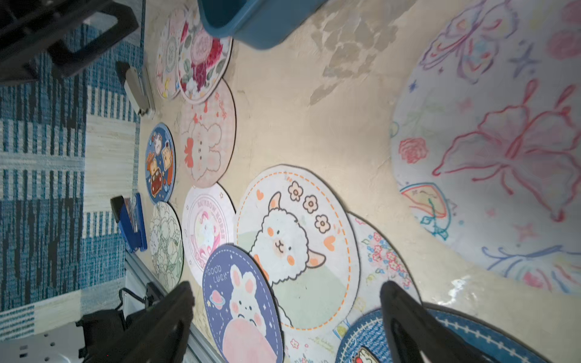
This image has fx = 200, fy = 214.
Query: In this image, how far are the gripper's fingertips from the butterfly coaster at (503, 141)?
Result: 161 millimeters
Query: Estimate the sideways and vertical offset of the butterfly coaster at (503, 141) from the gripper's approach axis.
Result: 138 millimeters right / 50 millimeters up
